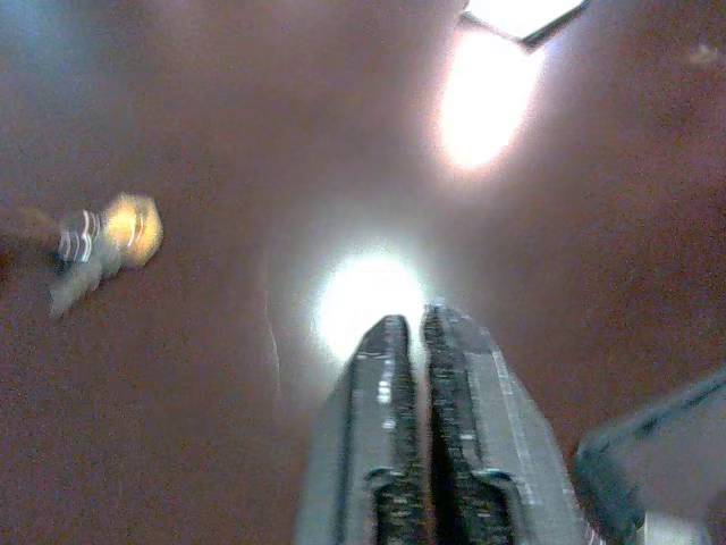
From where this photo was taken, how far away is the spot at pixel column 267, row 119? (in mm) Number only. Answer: 238
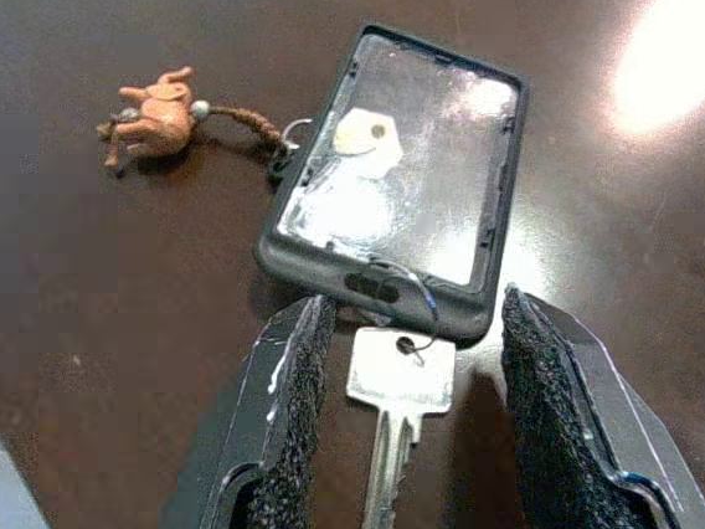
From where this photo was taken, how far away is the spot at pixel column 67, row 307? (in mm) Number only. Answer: 134
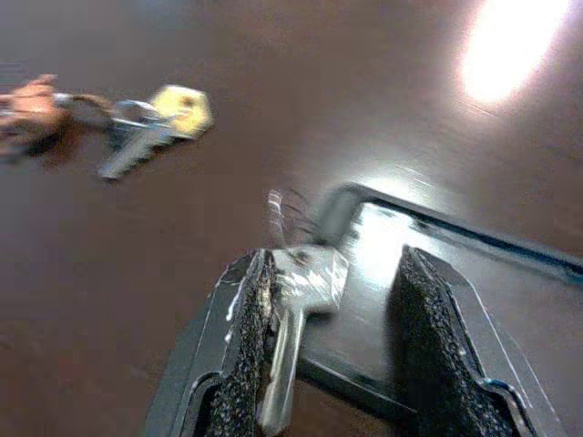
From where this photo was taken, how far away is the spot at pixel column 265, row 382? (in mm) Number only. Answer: 92
